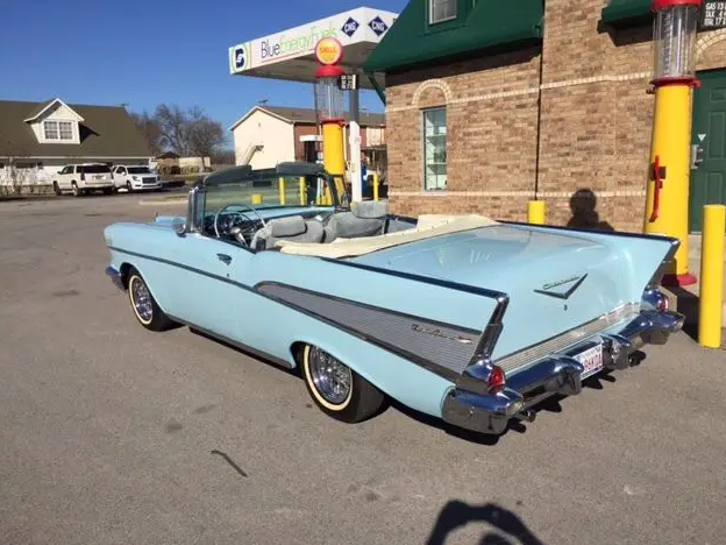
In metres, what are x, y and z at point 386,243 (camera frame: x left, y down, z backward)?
(-0.16, -0.19, -4.06)

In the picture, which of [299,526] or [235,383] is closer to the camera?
[299,526]

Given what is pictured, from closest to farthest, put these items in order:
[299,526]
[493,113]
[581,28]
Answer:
[299,526]
[581,28]
[493,113]

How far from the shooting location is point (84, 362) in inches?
206

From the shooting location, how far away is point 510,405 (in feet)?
9.27

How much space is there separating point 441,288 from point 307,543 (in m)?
1.28

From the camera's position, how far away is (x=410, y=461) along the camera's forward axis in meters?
3.32

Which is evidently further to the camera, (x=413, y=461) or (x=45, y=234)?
(x=45, y=234)

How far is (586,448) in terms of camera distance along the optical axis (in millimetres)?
3354

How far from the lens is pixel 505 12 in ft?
32.8

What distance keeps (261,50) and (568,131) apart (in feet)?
39.9

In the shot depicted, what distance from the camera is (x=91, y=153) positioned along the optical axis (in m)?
48.6

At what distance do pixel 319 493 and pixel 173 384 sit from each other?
1.95 metres

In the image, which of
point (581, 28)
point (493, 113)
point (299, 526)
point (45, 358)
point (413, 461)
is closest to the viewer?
point (299, 526)

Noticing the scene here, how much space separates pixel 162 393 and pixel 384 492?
2095 mm

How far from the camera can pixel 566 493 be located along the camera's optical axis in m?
2.95

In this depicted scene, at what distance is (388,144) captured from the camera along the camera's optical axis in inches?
486

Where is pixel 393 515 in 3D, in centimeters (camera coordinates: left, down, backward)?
(-14, 111, -285)

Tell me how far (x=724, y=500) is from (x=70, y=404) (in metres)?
3.96

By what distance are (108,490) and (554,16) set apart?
8686mm

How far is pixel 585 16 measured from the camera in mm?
8766

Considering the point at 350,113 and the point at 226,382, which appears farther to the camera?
the point at 350,113

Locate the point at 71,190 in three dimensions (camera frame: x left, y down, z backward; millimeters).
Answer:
(17886, -5035, -38240)
